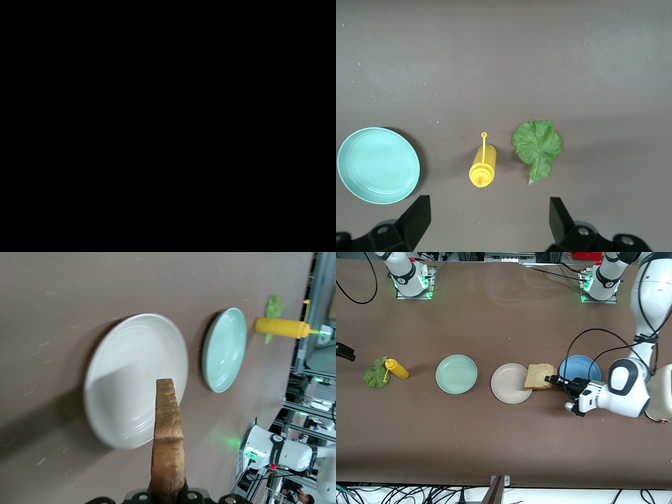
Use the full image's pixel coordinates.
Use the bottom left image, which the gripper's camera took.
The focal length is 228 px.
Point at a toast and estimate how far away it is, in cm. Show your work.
Pixel: (168, 444)
Edges: (152, 455), (184, 455)
Size in the image = 184 - 152 = 32 px
Real size: about 1.7 cm
Depth = focal length * real size / size in the image = 228 * 1.7 / 32 = 12.1 cm
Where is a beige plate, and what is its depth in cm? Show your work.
Pixel: (126, 366)
Edges: (94, 431), (176, 326)
Size in the image = sqrt((176 - 94)^2 + (431 - 326)^2) = 133 px
Real size: about 19.1 cm
Depth = focal length * real size / size in the image = 228 * 19.1 / 133 = 32.7 cm
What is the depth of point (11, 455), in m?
0.23
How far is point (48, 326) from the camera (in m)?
0.23
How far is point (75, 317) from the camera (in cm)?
24.4
